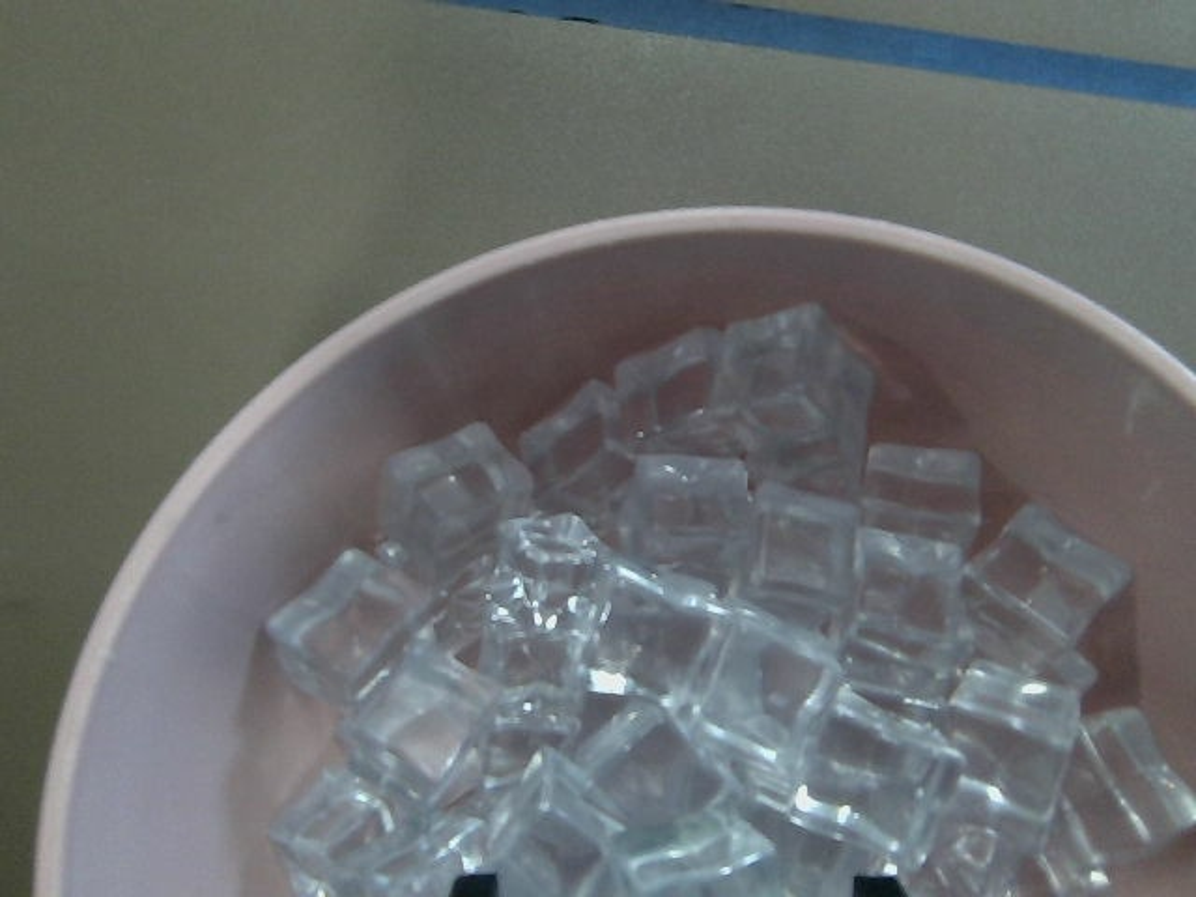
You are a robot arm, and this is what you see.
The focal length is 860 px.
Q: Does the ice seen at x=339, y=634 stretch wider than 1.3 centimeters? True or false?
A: True
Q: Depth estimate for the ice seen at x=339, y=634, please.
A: That's 16.9 centimeters.
